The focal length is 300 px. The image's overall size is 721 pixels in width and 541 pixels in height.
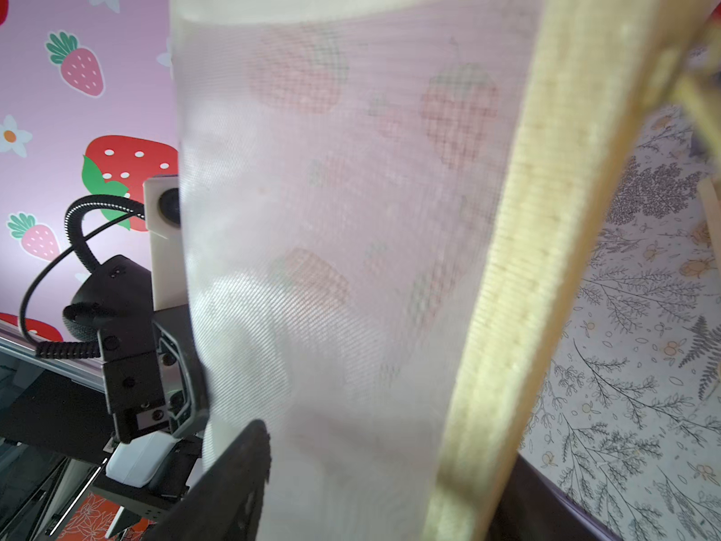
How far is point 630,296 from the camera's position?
33.6 centimetres

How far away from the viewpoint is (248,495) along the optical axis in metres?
0.082

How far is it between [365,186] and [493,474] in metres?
0.071

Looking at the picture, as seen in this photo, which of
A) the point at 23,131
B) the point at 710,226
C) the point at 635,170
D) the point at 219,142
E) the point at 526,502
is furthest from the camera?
the point at 23,131

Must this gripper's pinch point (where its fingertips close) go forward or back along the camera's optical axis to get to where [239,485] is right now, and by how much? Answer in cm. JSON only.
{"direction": "back", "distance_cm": 2.1}

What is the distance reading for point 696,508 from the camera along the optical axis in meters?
0.228

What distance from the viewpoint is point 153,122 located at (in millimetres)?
556

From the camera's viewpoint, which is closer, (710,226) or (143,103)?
(710,226)

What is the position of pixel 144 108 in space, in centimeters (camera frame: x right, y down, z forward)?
(-38.9, -27.2, 54.9)

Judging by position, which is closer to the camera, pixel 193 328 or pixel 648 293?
pixel 193 328

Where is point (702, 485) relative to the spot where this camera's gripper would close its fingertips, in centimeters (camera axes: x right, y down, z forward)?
(26.2, 10.6, 13.5)

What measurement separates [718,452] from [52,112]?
3.144 ft

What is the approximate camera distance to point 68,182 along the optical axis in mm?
575

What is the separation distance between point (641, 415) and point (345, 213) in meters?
0.361

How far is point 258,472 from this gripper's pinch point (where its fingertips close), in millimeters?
33

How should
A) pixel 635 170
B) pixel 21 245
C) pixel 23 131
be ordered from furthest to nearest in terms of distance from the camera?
pixel 21 245, pixel 23 131, pixel 635 170

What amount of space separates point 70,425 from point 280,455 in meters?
0.915

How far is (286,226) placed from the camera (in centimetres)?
10.1

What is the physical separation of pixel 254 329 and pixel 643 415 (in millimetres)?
362

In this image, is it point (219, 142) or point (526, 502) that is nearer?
point (526, 502)

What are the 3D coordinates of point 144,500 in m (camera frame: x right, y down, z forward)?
(-0.281, 0.280, 0.405)

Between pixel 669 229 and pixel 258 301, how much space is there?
44.3 cm

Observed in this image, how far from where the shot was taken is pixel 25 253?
1.991 feet

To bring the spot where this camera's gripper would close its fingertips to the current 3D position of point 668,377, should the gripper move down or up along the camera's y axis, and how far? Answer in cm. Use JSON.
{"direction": "down", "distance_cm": 4.3}

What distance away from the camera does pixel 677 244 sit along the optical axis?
1.038 ft

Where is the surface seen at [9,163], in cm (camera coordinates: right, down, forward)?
(-63.4, -17.9, 55.6)

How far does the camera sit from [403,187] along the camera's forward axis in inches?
3.01
